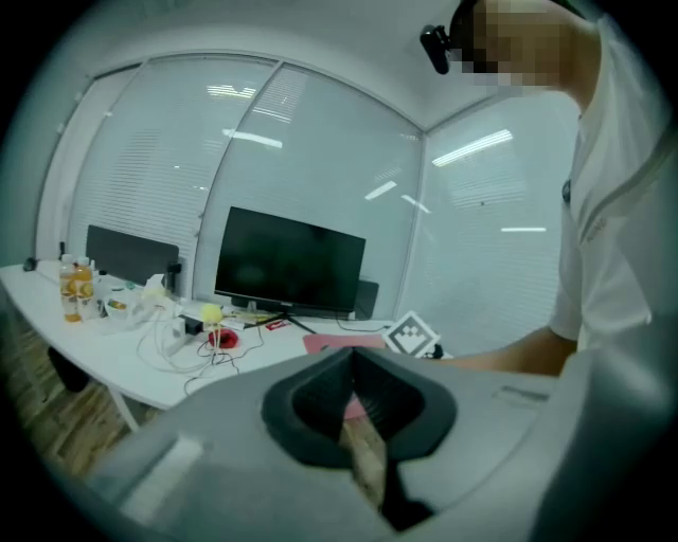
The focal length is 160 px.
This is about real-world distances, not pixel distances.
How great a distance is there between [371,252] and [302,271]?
510 millimetres

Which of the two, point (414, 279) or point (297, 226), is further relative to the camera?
point (414, 279)

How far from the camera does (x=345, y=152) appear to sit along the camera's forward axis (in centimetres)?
88.5

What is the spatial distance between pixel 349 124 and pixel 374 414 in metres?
1.337

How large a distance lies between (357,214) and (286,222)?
1.557ft

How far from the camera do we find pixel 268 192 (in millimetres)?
760

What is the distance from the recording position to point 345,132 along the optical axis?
34.01 inches

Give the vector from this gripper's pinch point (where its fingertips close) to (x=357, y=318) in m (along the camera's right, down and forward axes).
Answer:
(0.067, 0.260, 0.911)

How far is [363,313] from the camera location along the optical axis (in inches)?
40.67

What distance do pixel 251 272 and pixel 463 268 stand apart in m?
1.076

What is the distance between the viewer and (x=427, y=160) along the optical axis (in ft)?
3.550

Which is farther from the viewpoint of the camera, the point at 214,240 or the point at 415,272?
the point at 415,272

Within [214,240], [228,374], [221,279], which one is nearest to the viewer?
[228,374]

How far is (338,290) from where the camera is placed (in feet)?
2.551

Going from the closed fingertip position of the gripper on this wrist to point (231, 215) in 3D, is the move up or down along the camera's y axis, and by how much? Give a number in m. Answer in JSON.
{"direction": "up", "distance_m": 0.289}

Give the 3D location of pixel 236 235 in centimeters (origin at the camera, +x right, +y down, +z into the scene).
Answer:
(-46.4, -14.9, 59.5)

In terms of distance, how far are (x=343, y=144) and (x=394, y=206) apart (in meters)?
0.544

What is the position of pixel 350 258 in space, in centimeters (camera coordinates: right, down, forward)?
(2.0, -5.7, 78.4)

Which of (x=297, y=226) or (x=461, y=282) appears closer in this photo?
(x=297, y=226)

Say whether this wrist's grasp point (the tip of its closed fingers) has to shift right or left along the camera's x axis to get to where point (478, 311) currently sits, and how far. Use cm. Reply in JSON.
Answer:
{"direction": "right", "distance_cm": 66.5}

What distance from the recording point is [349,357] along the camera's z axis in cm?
9.6

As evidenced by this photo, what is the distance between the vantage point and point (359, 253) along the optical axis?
0.801 meters

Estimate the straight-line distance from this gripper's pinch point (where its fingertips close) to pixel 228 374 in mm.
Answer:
456

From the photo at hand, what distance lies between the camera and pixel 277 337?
60.3 cm

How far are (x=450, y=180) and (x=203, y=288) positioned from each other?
164.4 cm

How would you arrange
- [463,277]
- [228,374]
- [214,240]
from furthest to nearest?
1. [463,277]
2. [214,240]
3. [228,374]

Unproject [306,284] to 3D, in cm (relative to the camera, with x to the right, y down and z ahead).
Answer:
(-18.1, 6.4, 72.0)
